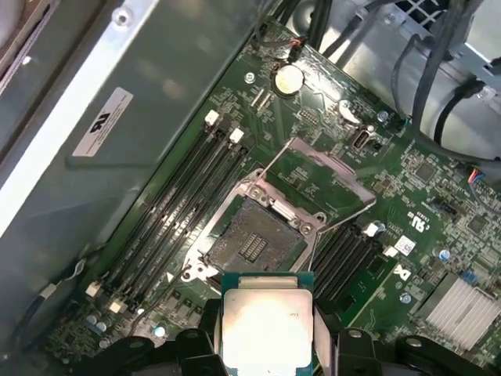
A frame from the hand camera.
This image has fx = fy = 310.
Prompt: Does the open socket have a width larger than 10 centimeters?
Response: no

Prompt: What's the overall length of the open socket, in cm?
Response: 13.0

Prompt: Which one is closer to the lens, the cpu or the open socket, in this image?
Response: cpu

